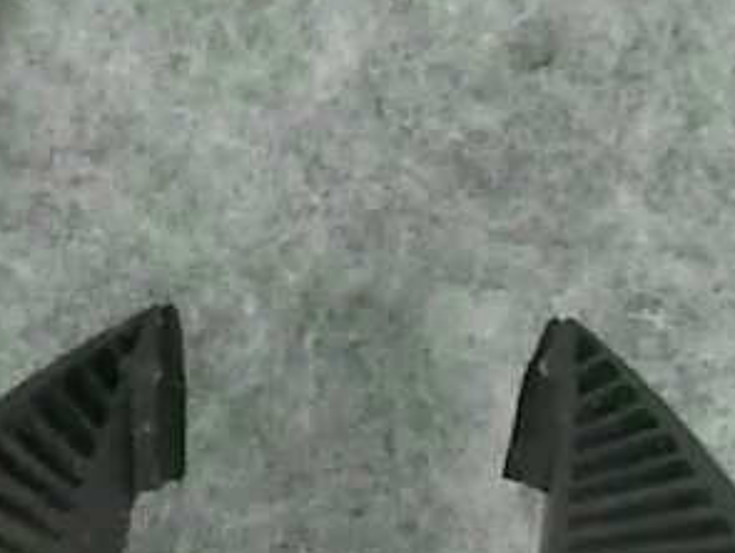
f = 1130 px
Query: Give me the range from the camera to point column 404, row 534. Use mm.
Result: 143 mm.
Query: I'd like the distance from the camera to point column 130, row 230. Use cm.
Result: 12.8 cm.
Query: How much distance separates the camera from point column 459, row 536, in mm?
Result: 146 mm.
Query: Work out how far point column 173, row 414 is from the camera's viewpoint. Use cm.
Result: 11.8 cm.
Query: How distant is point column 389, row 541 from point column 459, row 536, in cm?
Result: 0.9 cm.
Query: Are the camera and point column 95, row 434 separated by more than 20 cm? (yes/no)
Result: No.
